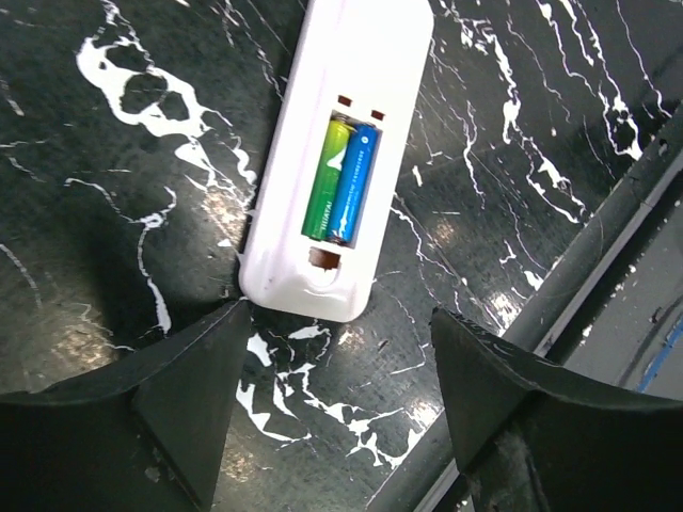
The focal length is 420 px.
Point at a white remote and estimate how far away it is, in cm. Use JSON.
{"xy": [348, 116], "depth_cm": 14.8}
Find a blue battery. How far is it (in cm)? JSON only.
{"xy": [352, 182], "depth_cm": 15.2}
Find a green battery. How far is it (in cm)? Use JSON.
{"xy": [327, 176], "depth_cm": 14.9}
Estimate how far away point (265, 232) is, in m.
0.15
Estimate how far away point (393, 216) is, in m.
0.18
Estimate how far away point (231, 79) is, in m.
0.15
